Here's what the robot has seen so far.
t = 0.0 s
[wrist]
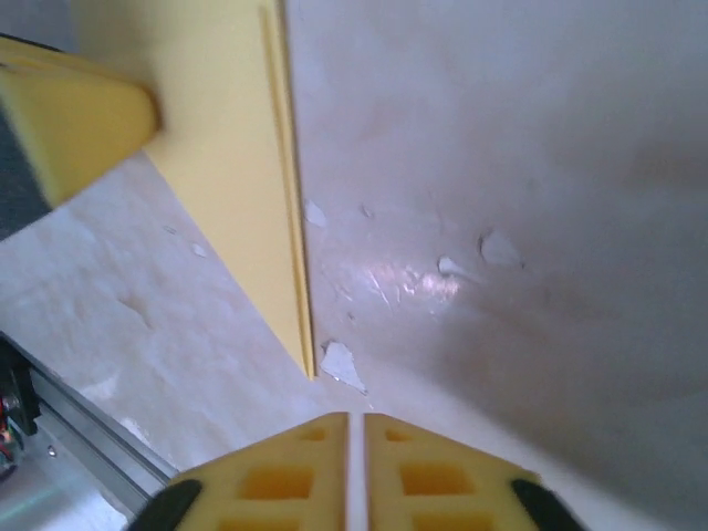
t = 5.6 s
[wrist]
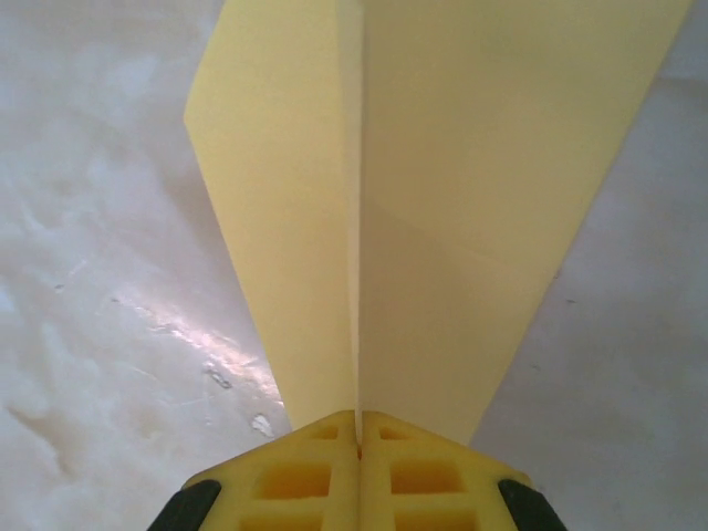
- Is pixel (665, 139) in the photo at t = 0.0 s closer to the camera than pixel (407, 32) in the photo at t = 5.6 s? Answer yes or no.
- yes
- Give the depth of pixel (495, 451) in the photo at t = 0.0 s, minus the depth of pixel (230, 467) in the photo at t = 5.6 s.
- 33 millimeters
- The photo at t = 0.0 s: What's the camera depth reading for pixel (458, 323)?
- 97 millimeters
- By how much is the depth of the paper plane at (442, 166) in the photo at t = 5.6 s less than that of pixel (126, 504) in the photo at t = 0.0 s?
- 166 millimeters
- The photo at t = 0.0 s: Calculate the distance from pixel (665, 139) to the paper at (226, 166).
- 105 millimeters
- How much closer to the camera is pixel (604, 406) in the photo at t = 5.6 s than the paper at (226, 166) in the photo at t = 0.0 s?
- 25 millimeters
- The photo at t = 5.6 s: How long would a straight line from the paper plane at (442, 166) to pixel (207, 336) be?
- 72 millimeters
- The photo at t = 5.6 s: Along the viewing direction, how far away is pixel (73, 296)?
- 116 millimeters
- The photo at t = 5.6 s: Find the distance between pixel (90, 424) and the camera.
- 117 millimeters
